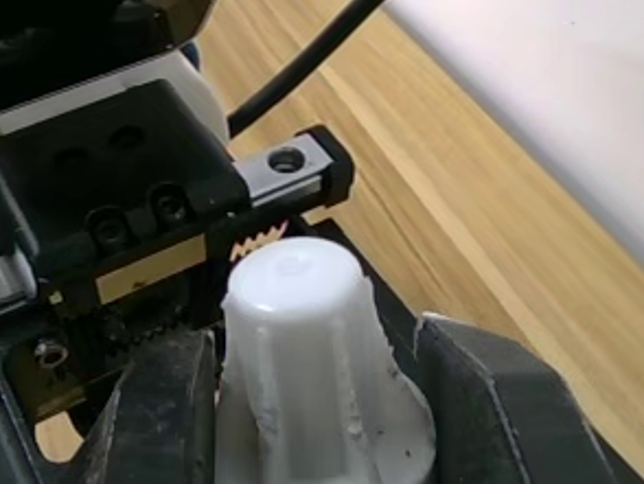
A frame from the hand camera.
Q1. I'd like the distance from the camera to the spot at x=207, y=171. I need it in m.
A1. The camera is 0.134 metres from the spot at x=207, y=171.

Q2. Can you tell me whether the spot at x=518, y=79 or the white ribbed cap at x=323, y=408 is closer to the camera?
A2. The white ribbed cap at x=323, y=408 is the nearer one.

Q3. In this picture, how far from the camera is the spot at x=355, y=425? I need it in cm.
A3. I'd say 8.4 centimetres.

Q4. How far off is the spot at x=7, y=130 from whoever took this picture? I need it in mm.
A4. About 130 millimetres from the camera.

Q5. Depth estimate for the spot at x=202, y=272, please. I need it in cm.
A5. Close to 14.7 centimetres.

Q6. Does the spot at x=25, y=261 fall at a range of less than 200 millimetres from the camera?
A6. yes

